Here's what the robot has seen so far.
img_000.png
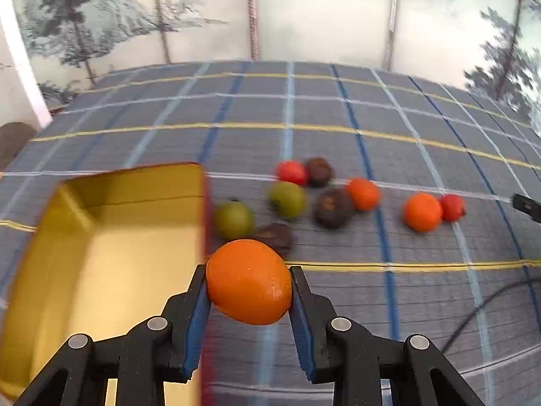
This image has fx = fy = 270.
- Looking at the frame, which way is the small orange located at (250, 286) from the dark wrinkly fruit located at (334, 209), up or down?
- down
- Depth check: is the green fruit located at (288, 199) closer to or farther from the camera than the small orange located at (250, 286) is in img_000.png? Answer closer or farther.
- farther
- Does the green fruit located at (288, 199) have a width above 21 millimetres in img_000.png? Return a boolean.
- true
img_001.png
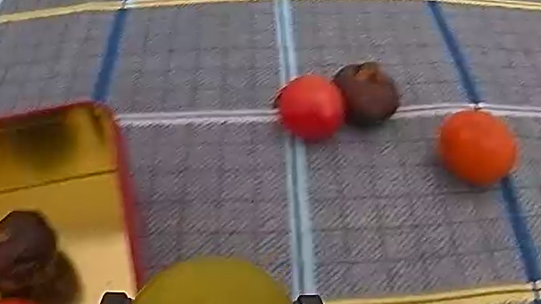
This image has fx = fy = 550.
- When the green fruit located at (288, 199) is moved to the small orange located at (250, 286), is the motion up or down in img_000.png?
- down
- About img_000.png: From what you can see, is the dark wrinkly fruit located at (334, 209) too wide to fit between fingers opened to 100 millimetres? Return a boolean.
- false
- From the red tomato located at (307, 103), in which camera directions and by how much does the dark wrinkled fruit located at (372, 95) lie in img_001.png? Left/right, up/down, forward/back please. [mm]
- 34 millimetres right, 5 millimetres up, 8 millimetres forward
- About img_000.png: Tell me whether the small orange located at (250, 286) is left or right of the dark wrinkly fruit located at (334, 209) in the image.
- left
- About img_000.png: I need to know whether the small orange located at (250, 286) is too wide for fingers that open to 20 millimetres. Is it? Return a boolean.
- true
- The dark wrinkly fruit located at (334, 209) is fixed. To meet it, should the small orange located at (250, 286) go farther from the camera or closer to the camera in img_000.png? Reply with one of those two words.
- farther
